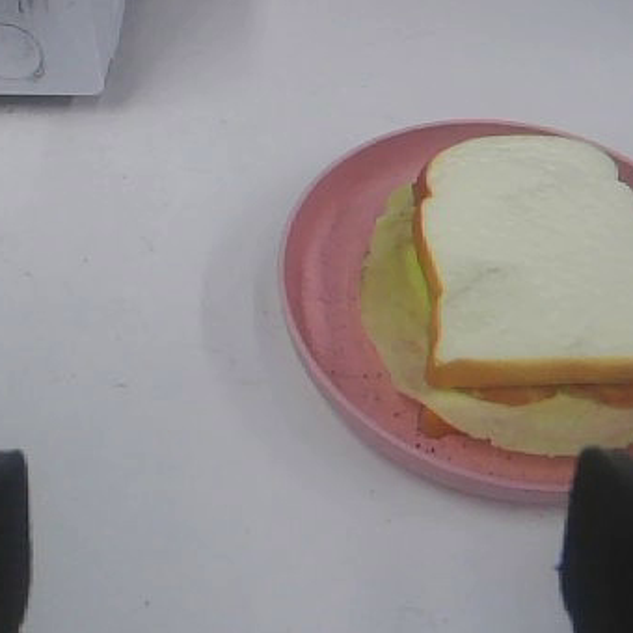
Is the round button at 6,49 higher or lower than the gripper's aim point in the wrist camera, and by what distance (millimeters)? Answer: up by 9 mm
Let me know if the round pink plate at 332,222 or the sandwich is nearer to the fingertips. Answer: the sandwich
How far ahead of the fingertips is the round button at 6,49, measured along the gripper's pointing direction (millimeters)? Answer: 398 mm
For alignment with the round button at 6,49, would you move the gripper left or right? Answer: left
